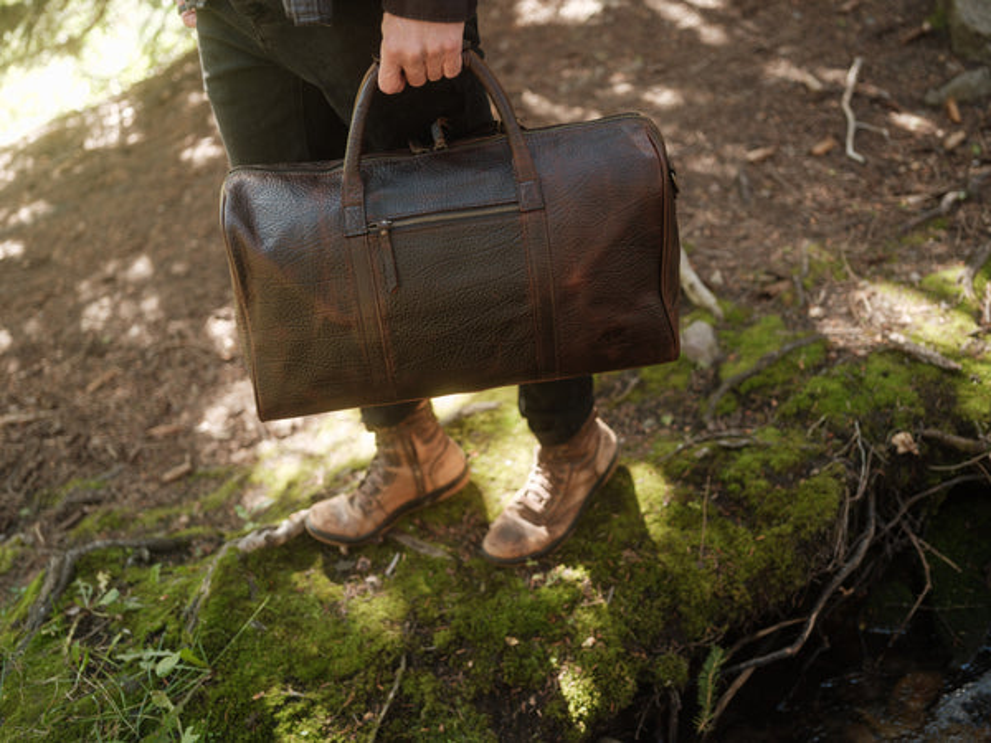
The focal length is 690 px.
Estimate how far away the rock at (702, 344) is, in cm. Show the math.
Endpoints: (700, 319), (700, 369)
True size ≈ 19.5 cm
Size in the image = 369 − 319 = 50 px
Depth = focal length × true size ÷ size in the image = 690 × 19.5 ÷ 50 = 269.1 cm
